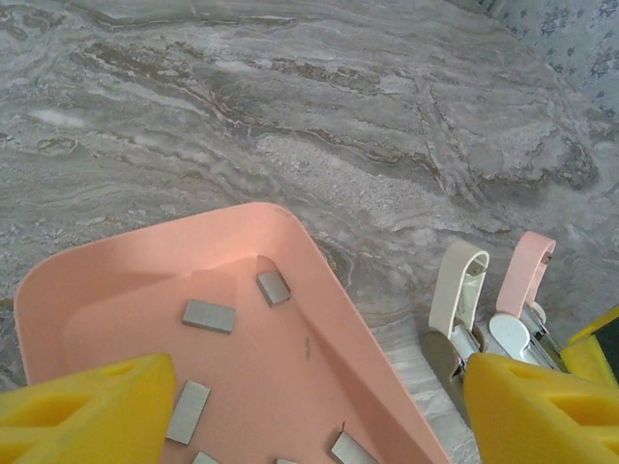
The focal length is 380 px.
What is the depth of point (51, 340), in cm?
16.5
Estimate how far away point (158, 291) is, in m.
0.206
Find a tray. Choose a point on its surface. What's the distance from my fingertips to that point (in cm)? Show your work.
Where the fingertips would meet: pixel (319, 375), depth ≈ 9.3 cm
Tray: pixel (302, 372), depth ≈ 20.4 cm
Forward = object depth − fingertip depth = 20.4 − 9.3 = 11.1 cm
Right of the fingertips ≈ -0.8 cm
Down from the fingertips ≈ 4.0 cm
Distance = √(forward² + right² + down²) = √(11.1² + (-0.8)² + 4.0²) = 11.8 cm
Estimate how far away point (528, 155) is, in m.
0.412
